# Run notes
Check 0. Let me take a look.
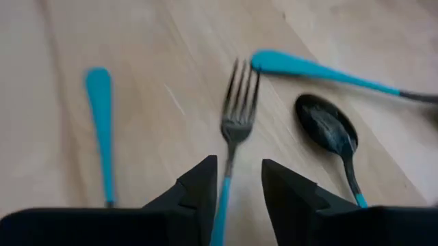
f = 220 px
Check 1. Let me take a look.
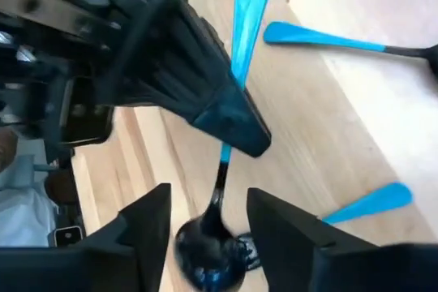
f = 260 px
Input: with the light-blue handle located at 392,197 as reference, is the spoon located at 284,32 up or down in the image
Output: Up.
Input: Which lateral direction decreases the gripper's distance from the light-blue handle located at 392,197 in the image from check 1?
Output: Right.
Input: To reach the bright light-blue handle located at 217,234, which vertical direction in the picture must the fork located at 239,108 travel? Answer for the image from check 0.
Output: Down.
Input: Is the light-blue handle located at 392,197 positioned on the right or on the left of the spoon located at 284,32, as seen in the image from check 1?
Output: Right.
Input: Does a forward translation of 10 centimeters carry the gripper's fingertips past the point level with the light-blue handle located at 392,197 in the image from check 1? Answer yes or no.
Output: Yes.
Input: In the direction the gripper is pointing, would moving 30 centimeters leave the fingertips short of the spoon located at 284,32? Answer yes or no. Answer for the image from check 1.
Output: No.
